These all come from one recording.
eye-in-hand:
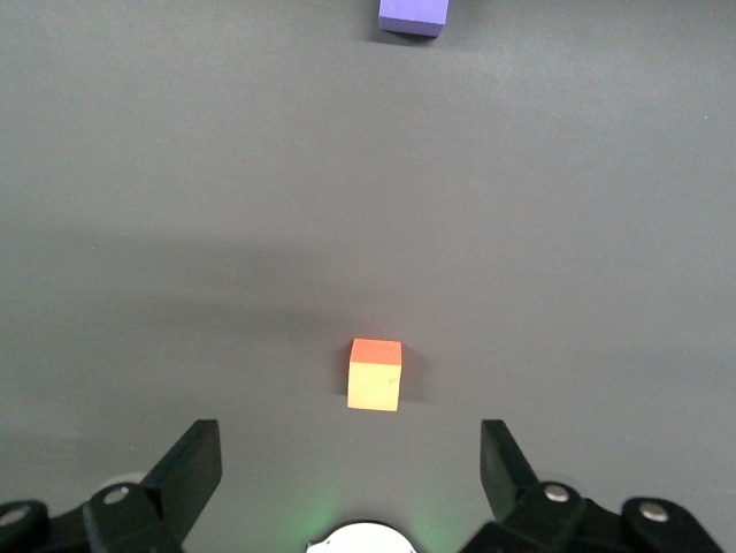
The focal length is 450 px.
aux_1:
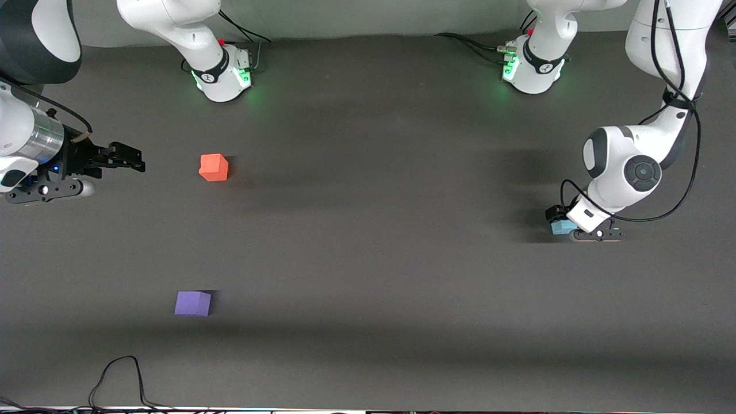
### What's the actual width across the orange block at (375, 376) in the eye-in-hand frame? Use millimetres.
~62 millimeters

